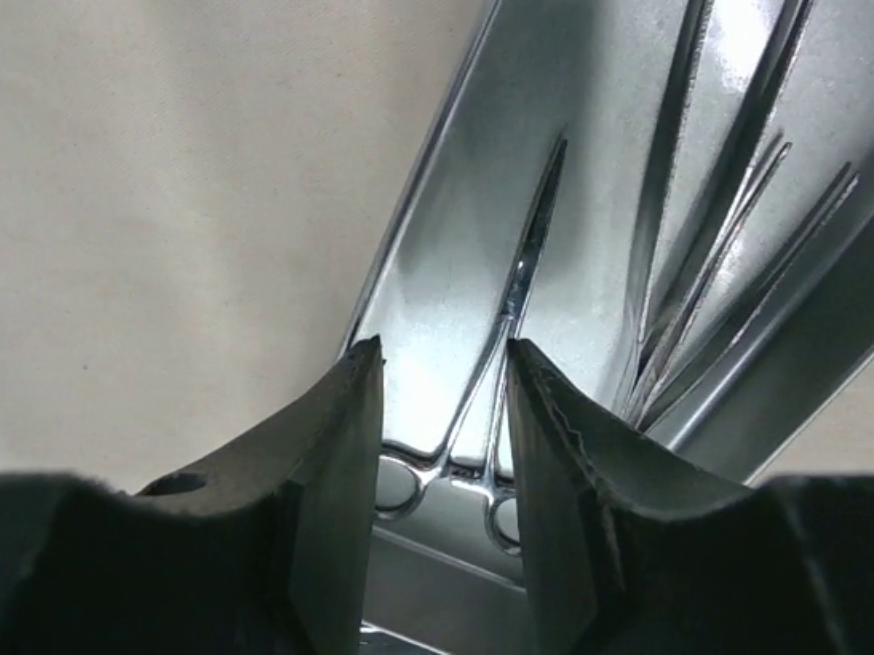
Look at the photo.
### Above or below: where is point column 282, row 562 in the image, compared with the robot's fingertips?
below

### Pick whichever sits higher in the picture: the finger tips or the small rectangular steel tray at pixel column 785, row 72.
the small rectangular steel tray at pixel column 785, row 72

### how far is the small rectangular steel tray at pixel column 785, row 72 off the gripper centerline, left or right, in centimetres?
right 6

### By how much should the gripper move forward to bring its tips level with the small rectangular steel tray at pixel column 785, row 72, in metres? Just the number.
0.03

